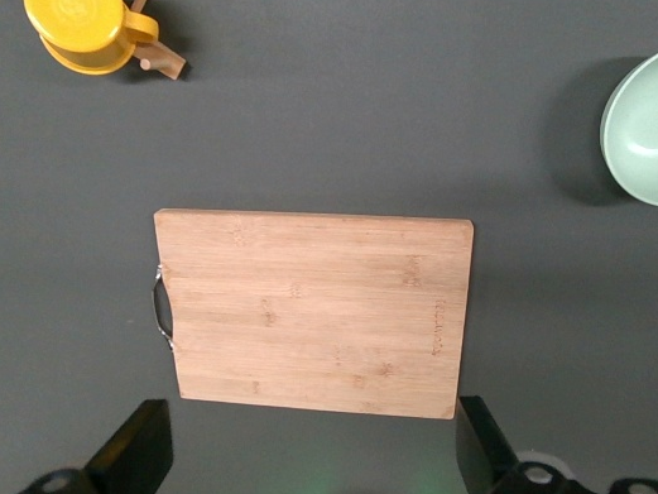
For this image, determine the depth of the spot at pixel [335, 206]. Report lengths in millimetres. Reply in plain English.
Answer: The depth of the spot at pixel [335, 206] is 500mm.
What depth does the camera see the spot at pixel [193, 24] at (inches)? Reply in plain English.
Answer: The camera is separated from the spot at pixel [193, 24] by 18.0in.
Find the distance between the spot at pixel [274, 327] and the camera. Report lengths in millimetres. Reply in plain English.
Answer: Looking through the camera, the spot at pixel [274, 327] is about 549mm away.
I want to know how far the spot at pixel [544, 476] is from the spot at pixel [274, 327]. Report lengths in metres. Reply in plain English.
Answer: Measured in 3D, the distance from the spot at pixel [544, 476] to the spot at pixel [274, 327] is 0.462m.
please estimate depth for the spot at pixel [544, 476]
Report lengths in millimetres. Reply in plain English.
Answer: From the lens, the spot at pixel [544, 476] is about 102mm away.
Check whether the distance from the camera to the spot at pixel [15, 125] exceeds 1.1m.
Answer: no
